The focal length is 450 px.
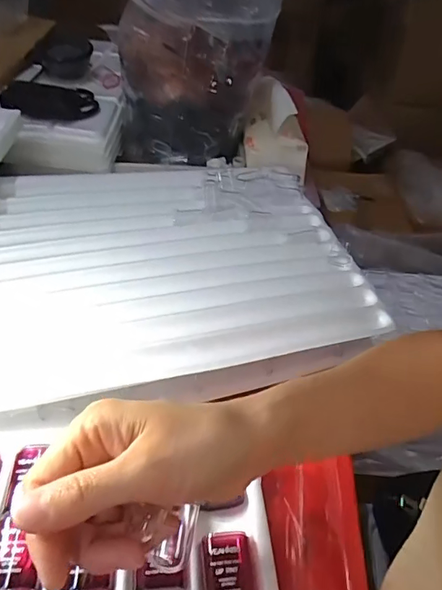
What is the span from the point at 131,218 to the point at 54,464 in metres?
0.356

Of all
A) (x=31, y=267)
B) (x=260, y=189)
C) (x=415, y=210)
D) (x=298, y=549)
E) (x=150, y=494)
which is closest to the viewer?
(x=150, y=494)

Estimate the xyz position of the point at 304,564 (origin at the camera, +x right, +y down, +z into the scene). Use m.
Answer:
(0.063, 0.203, 0.347)

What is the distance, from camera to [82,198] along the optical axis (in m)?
0.535

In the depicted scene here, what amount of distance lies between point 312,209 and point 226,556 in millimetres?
396

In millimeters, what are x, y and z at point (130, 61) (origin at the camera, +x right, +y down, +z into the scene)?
(-119, -306, 585)

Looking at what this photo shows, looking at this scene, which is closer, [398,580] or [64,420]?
[398,580]

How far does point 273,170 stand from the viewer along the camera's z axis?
60.0cm

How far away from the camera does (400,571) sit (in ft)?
0.992

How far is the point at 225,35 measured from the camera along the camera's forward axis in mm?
508

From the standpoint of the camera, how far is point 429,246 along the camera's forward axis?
34.36 inches

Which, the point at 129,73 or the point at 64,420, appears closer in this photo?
the point at 64,420

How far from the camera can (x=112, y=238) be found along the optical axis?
493mm

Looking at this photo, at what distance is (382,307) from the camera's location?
0.434 meters

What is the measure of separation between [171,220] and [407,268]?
1.857ft

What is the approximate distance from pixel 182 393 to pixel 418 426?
20.4cm

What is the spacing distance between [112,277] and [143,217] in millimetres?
106

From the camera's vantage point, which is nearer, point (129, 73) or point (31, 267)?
point (31, 267)

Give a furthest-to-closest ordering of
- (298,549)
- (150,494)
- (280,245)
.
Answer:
(280,245) > (298,549) > (150,494)

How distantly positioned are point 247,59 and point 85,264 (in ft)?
1.117

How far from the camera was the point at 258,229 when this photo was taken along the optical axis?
20.11 inches

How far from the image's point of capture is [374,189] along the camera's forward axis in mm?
1455

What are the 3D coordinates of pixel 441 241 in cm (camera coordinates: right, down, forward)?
(42.4, -10.3, 86.9)
